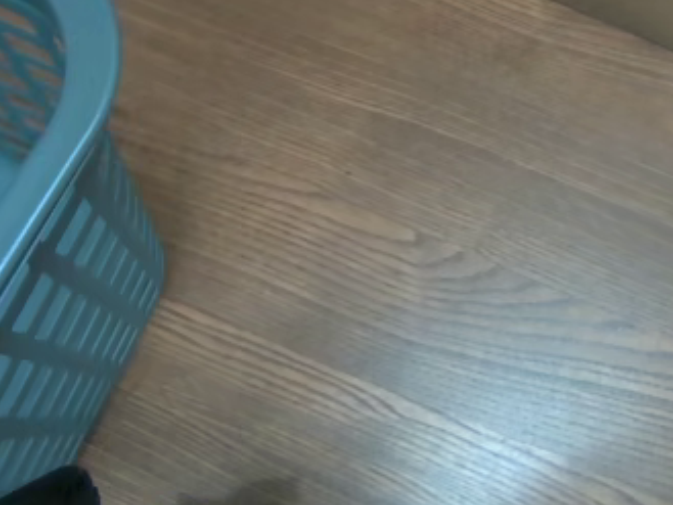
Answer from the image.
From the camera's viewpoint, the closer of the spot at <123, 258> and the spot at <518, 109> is the spot at <123, 258>.
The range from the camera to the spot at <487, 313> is 49.6 centimetres.
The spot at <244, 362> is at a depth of 49.1 centimetres.
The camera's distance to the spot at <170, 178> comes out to 53.5 centimetres.
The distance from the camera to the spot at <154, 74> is 56.4 centimetres.
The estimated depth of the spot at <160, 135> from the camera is 54.7 centimetres.
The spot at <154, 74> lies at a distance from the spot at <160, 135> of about 5.5 centimetres.
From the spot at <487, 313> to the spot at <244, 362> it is 18.3 centimetres.
